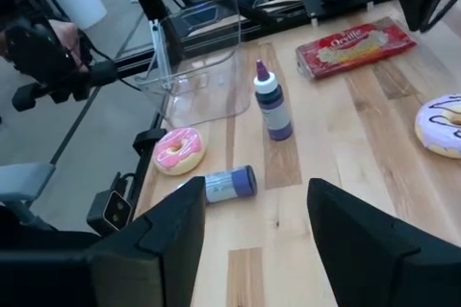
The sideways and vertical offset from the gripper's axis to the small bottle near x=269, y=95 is 4.1cm to the right and 3.2cm down.
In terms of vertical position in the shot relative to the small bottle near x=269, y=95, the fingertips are further down.
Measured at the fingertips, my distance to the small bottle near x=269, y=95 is 29.3cm.
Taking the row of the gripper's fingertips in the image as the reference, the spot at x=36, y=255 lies below it.
